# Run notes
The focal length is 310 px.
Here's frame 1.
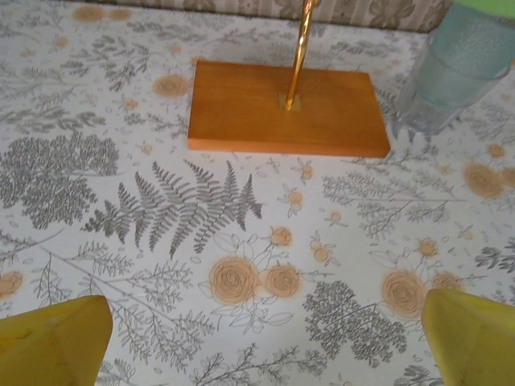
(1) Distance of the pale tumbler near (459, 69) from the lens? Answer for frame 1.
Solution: 0.292 metres
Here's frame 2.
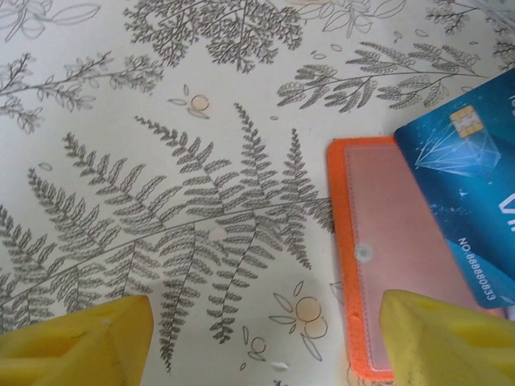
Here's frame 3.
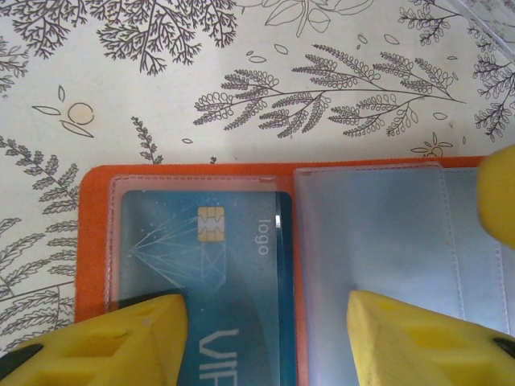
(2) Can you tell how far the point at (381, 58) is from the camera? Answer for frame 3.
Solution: 0.124 metres
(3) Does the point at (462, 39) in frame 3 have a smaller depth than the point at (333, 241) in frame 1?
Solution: yes
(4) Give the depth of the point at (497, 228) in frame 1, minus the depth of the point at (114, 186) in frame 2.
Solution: 0.184 metres
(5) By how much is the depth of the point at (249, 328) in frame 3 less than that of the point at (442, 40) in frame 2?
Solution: 0.061 metres
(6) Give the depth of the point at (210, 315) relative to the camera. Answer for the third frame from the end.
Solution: 0.245 metres
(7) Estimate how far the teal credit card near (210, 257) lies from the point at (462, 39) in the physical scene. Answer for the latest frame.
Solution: 0.140 metres
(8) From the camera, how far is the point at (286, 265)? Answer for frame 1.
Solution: 0.271 metres
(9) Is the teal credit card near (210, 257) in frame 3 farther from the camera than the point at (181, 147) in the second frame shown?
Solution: no
